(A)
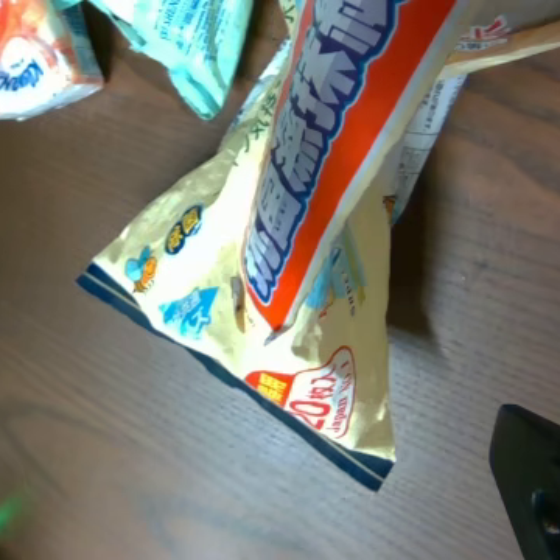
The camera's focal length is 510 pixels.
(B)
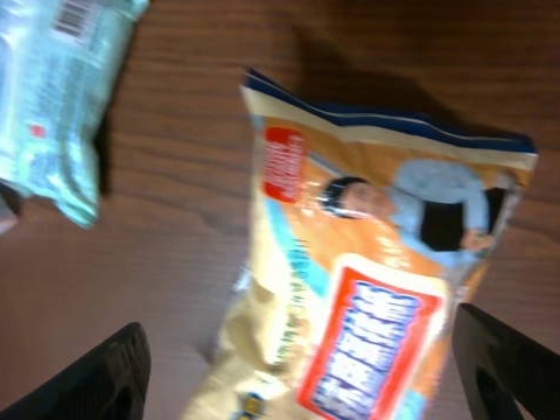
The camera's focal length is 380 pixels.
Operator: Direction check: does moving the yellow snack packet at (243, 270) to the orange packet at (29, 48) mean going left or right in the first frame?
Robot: left
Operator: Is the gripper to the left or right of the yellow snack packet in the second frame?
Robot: left
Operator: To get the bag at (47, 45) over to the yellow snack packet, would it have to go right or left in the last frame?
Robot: right
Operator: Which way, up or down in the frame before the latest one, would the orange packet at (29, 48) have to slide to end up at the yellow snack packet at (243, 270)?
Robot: down
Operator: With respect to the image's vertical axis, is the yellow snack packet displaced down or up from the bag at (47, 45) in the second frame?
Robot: down
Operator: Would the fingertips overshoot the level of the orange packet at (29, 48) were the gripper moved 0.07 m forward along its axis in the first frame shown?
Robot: No
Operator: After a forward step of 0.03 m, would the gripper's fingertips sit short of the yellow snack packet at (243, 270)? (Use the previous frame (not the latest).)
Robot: Yes
